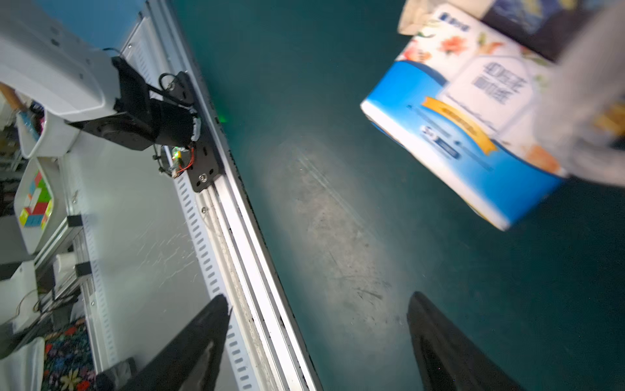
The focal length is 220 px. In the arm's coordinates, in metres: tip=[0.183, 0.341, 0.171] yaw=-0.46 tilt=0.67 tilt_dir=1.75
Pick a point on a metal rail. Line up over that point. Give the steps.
Metal rail: pixel (243, 237)
Going straight down, the gripper lands at: (375, 248)
Gap right in the picture ≈ -0.192 m
Gap up in the picture ≈ -0.002 m
Picture right, in the arm's axes = (cos(yaw), sin(yaw)) = (cos(-0.46), sin(-0.46)) = (0.896, -0.444)
Picture up, in the arm's axes = (-sin(yaw), cos(yaw)) = (0.444, 0.896)
Move = gap right × picture right + gap up × picture up = -0.192 × (0.896, -0.444) + (-0.002) × (0.444, 0.896) = (-0.173, 0.083) m
New position = tip + move = (0.183, 0.341) + (-0.173, 0.083) = (0.010, 0.424) m
Distance to move = √((-0.173)² + 0.083²) = 0.192 m
Already lined up (within 0.02 m)? 0.192 ≥ 0.02, so no
